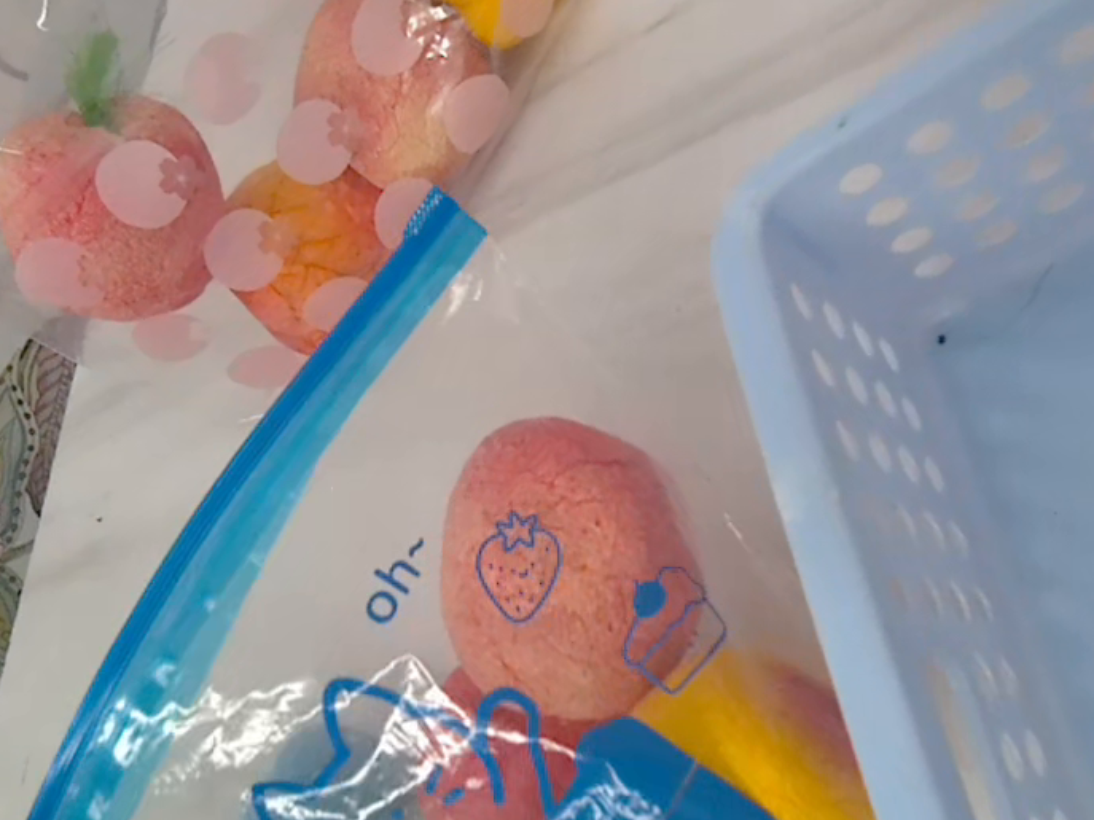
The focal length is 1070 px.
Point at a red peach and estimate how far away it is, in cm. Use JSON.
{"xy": [109, 199], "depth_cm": 30.4}
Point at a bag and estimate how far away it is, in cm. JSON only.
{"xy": [246, 86], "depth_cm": 31.2}
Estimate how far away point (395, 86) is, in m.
0.328
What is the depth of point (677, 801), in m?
0.206
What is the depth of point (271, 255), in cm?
33.8
